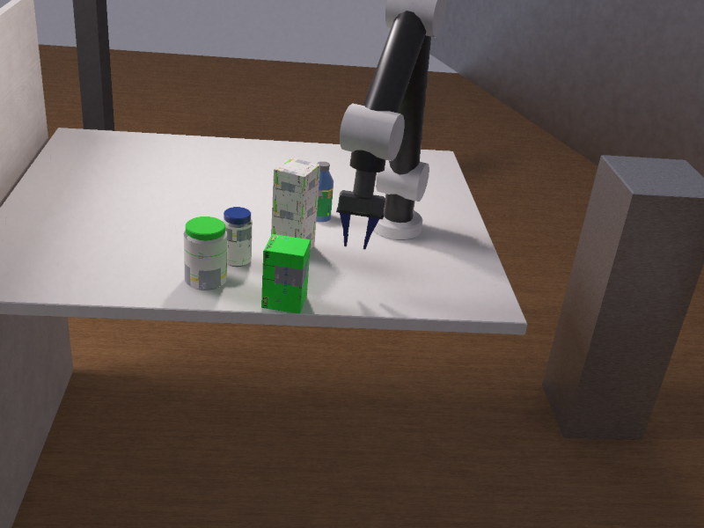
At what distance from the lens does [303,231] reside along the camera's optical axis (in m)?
1.752

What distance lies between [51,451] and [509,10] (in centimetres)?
435.3

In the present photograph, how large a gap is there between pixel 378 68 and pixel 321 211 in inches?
17.93

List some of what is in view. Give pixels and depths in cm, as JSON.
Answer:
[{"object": "box", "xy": [285, 273], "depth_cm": 155.5}]

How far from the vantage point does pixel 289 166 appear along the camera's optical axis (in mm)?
1718

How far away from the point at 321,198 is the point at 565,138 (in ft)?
11.663

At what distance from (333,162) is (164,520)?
3.618 ft

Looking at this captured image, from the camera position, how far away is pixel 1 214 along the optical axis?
6.054 feet

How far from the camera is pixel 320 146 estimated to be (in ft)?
7.774

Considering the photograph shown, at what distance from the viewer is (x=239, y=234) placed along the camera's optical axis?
168.8 centimetres

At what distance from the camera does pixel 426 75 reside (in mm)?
1708

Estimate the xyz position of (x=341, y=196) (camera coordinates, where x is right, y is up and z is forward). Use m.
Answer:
(-0.020, 0.134, 1.609)

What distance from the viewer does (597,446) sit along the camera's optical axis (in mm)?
2661

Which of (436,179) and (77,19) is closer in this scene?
(436,179)

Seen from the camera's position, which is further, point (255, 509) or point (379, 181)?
point (255, 509)

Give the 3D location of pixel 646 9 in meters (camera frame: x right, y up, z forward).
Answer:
(1.577, 1.365, 4.326)

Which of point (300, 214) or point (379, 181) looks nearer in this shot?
point (300, 214)

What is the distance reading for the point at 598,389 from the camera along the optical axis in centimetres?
258.2
